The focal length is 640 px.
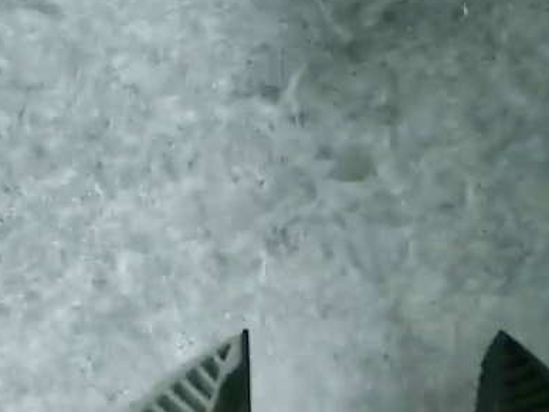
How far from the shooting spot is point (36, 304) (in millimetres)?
205

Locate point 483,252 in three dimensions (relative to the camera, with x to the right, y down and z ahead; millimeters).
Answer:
(64, 14, 193)

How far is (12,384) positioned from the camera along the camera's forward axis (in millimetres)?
212

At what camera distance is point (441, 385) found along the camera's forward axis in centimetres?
20.2

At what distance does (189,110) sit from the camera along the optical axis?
7.48 inches

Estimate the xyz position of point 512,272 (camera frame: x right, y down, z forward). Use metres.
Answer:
(0.074, 0.020, 0.194)

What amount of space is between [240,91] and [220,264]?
0.052m

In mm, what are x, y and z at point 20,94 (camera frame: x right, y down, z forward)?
(-73, -32, 193)

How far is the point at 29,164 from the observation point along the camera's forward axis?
197mm

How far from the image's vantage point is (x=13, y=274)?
0.204 metres

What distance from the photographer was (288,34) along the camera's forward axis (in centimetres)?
18.4

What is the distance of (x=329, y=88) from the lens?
0.186 metres

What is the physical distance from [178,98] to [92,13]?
1.28 inches

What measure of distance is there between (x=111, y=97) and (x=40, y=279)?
0.061 meters

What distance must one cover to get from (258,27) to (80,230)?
0.266ft

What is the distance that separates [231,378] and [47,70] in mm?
119

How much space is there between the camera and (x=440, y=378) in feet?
0.663

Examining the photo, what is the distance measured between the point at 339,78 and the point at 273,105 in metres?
0.021
